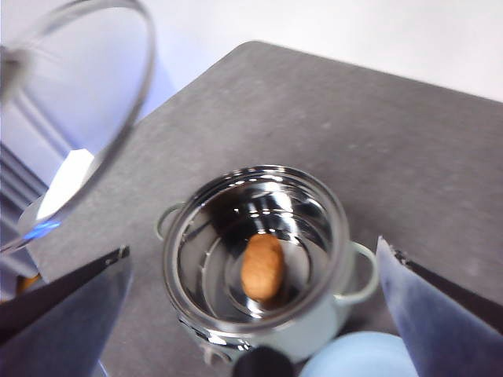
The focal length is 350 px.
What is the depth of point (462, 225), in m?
0.524
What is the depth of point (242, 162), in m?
0.716
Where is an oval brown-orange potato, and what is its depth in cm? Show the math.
Pixel: (262, 267)
Endpoints: (258, 301), (267, 234)
Apparent span = sqrt((267 - 258)^2 + (301 - 234)^2) = 68 px
Physical span ≈ 8.7 cm
Distance from the camera = focal length * physical span / apparent span = 350 * 8.7 / 68 = 44.8 cm
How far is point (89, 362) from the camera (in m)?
0.102
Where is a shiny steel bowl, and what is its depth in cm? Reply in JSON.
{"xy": [208, 243], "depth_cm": 53.5}
